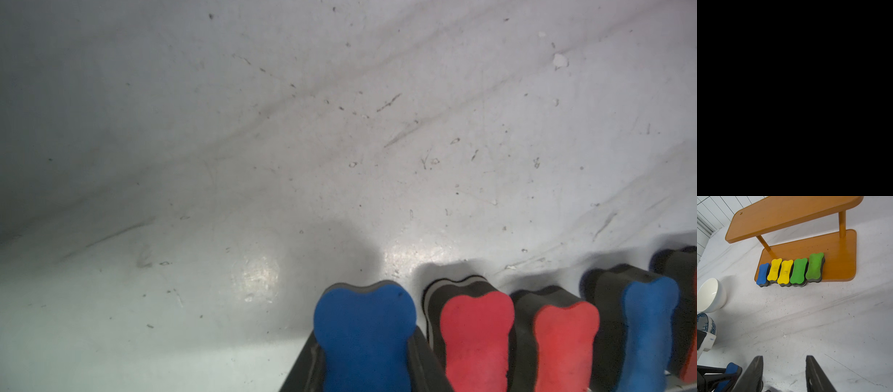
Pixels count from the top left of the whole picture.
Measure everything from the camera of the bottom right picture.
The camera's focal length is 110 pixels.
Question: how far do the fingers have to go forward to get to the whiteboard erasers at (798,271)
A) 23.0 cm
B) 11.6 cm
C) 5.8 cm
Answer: A

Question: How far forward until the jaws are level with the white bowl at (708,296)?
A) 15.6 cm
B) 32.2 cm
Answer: B

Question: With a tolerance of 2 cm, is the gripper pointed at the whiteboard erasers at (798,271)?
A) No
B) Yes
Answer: A

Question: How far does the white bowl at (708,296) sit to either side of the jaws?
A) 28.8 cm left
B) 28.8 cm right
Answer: A

